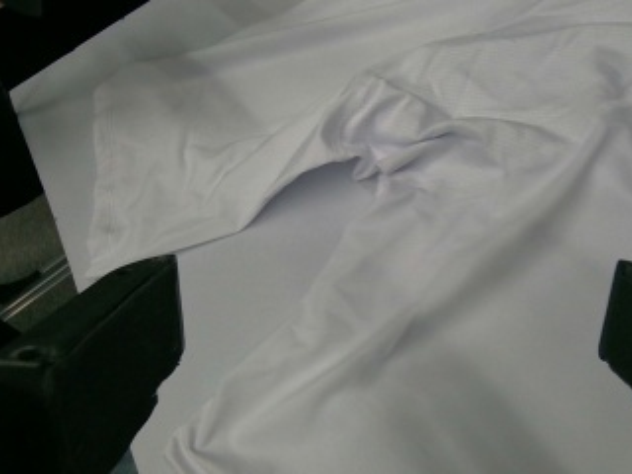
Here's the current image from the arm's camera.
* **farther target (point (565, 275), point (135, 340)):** Point (565, 275)
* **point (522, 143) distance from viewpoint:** 21.1 centimeters
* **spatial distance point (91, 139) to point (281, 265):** 21.9 centimeters
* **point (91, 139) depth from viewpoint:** 35.2 centimeters
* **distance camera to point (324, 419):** 18.4 centimeters
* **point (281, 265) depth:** 23.3 centimeters
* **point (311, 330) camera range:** 20.8 centimeters
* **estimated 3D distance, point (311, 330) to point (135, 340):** 14.0 centimeters
